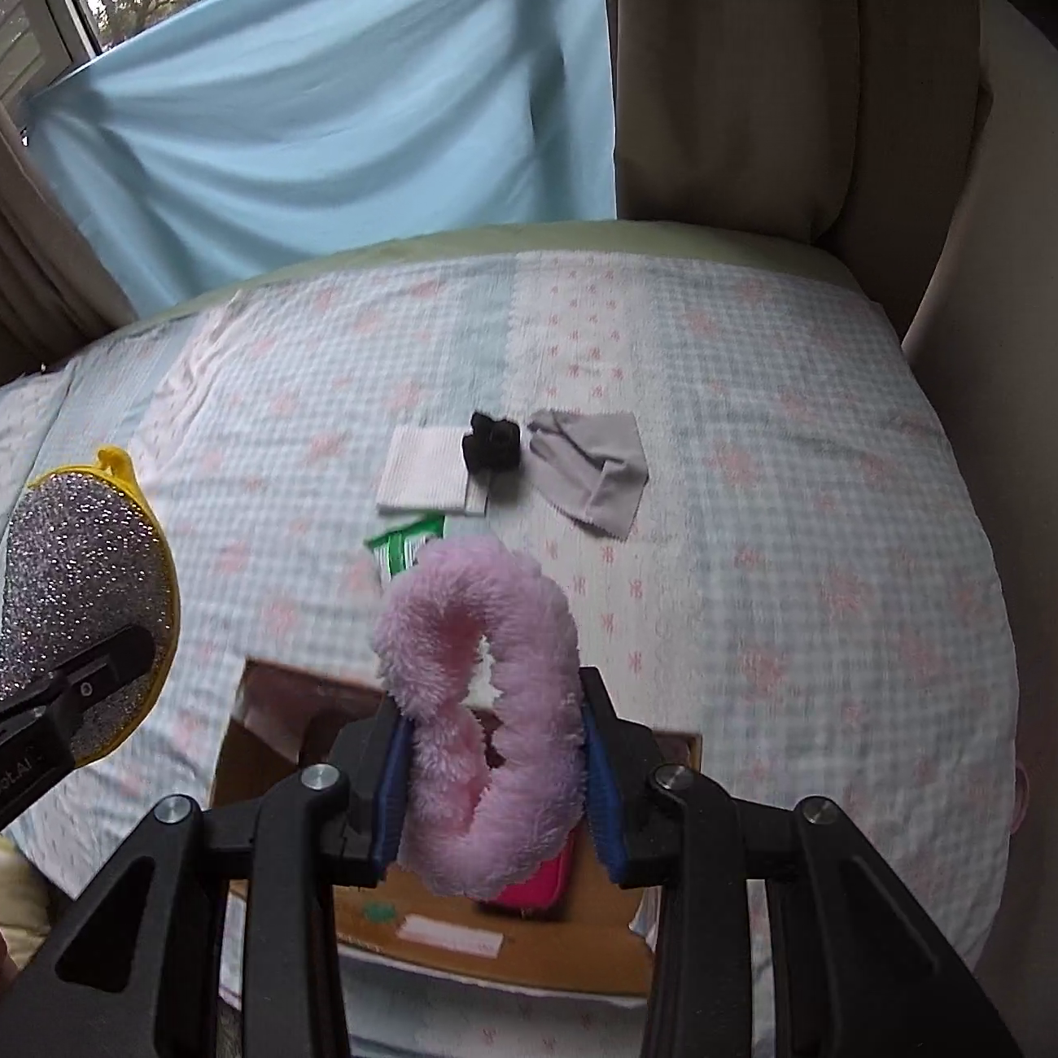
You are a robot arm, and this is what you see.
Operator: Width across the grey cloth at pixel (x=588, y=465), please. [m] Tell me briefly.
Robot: Maybe 0.112 metres.
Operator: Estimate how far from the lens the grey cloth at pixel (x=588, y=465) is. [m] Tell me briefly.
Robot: Maybe 0.447 metres.
